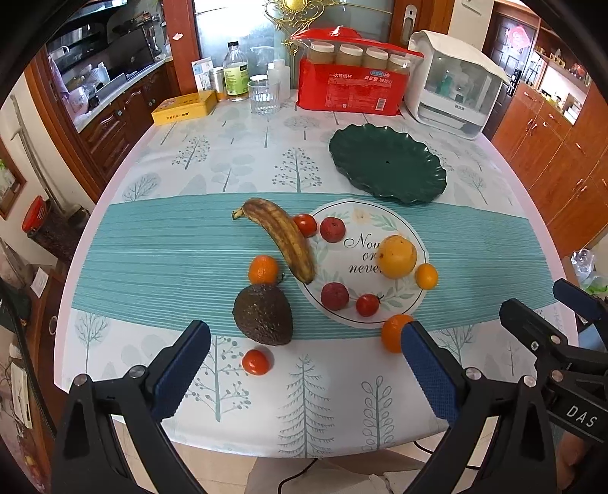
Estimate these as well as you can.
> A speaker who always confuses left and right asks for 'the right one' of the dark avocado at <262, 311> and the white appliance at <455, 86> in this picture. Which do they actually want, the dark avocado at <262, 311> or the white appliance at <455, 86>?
The dark avocado
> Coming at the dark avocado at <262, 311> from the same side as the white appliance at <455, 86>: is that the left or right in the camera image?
Right
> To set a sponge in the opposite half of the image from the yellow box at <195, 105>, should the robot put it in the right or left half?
Right
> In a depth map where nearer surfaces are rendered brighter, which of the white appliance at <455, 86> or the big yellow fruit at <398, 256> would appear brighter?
The big yellow fruit
